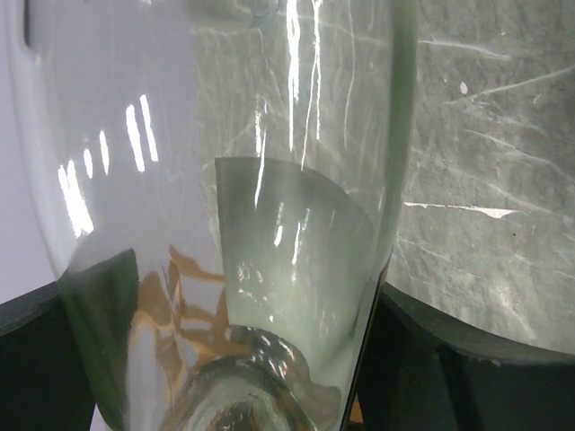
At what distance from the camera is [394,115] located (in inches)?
13.21

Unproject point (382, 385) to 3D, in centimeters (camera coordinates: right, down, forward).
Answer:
(2.5, 4.5, 10.5)

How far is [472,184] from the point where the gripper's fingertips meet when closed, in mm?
211

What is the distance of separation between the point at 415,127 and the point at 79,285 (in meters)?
0.279

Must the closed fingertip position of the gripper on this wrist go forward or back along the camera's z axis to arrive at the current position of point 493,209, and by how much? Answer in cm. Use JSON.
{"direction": "forward", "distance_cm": 13.2}

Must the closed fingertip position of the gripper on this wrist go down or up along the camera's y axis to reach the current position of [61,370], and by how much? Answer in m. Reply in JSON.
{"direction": "down", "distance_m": 0.020}

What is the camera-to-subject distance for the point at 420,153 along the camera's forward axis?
317 mm

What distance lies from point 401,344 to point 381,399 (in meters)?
0.022

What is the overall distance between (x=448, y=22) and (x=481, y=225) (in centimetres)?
14.3

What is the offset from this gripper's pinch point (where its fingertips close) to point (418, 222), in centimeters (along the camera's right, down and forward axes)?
(12.9, -1.3, 18.6)

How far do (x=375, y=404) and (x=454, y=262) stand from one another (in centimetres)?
23.1

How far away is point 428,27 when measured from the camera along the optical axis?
0.289 metres

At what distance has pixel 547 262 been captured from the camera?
0.260m

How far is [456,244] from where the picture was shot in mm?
309

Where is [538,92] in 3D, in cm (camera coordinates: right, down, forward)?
(14.8, -7.3, 24.3)

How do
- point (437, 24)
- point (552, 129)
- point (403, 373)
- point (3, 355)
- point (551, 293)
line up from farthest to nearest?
point (437, 24), point (551, 293), point (552, 129), point (403, 373), point (3, 355)

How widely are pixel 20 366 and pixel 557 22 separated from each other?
29.1cm

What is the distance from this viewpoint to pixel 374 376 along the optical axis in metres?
0.111

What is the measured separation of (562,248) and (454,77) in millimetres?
131

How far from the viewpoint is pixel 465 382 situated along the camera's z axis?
0.066m

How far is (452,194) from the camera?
0.996 ft

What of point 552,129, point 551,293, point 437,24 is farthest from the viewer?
point 437,24

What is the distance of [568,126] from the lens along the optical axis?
23.5cm

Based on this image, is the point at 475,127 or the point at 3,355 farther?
the point at 475,127

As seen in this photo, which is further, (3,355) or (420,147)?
(420,147)

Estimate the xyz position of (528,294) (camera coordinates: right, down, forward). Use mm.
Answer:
(161, 53, 274)
